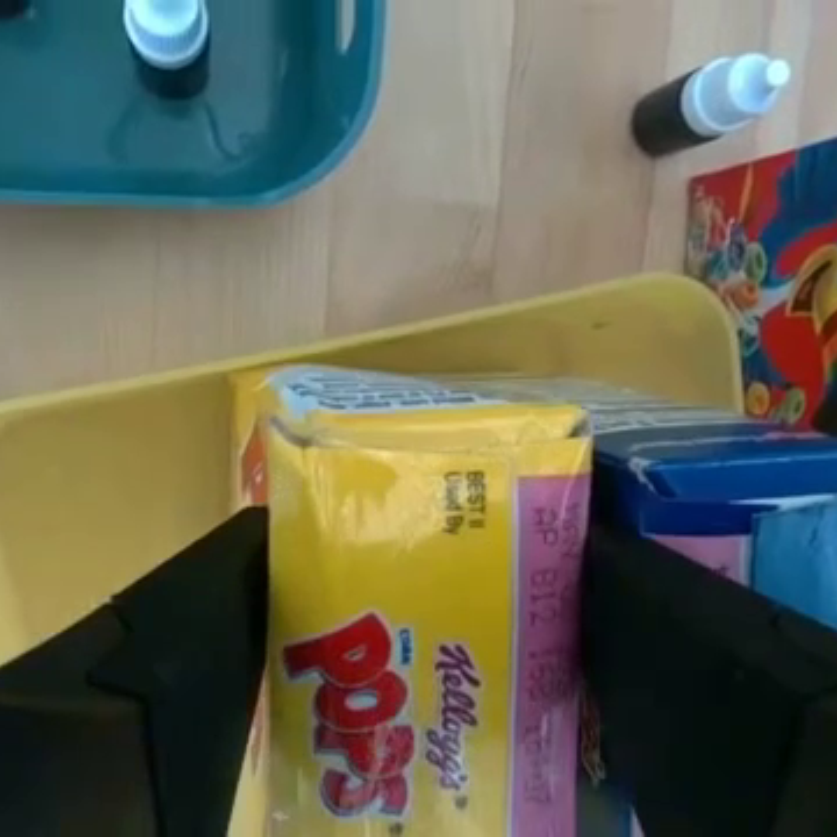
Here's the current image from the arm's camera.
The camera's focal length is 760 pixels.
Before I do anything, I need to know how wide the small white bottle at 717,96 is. 0.018 metres.
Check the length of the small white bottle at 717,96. 0.045 metres.
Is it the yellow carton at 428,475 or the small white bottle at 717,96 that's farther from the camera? The small white bottle.
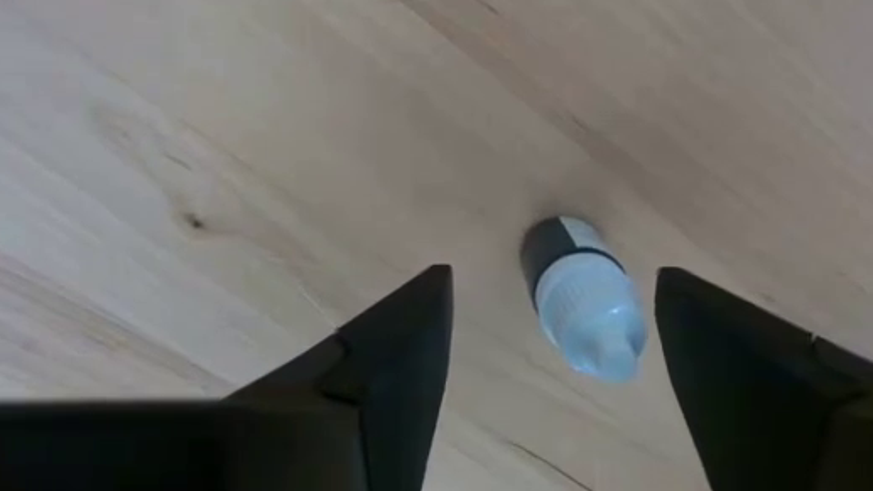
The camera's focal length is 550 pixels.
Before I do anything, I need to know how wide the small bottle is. 0.017 metres.
